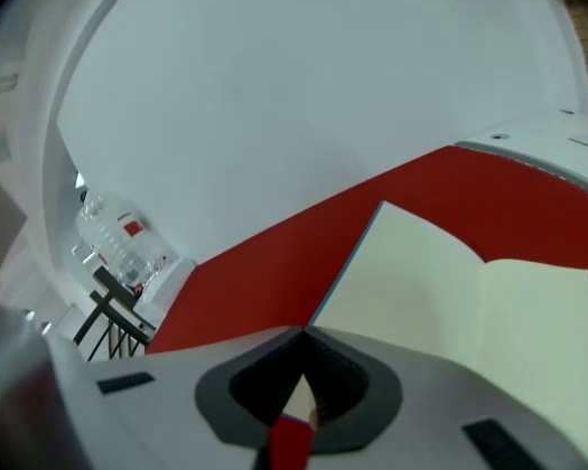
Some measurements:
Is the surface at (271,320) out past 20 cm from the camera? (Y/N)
Y
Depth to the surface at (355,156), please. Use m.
0.485 m
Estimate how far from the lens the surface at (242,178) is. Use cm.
55.1 cm
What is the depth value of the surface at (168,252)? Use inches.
29.1 in
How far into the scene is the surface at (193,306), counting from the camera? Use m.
0.462 m
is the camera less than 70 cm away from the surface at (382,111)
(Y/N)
Y
